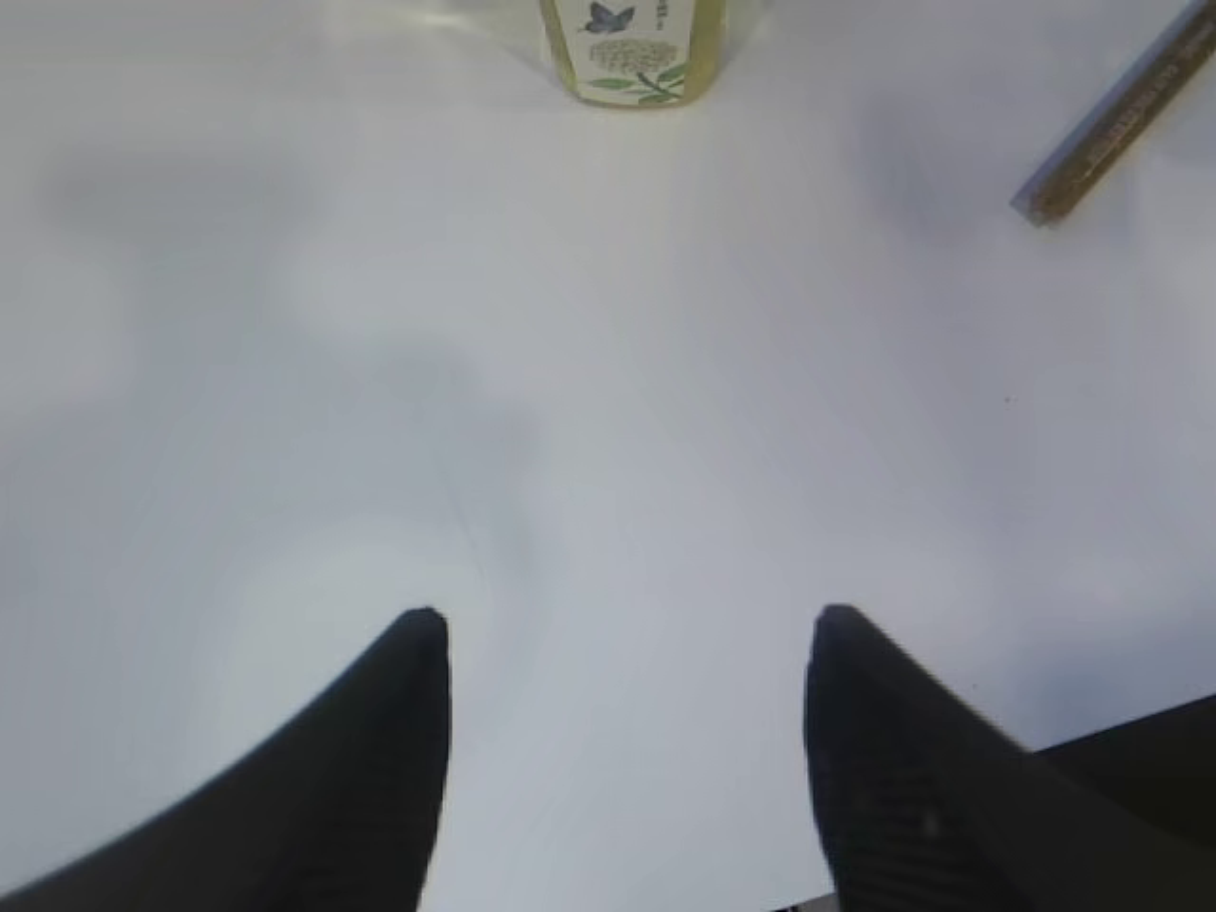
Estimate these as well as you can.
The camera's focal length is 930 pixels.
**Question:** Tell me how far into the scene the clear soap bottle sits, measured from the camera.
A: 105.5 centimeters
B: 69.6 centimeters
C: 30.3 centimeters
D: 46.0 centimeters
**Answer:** C

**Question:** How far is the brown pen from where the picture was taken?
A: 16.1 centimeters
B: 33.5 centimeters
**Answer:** B

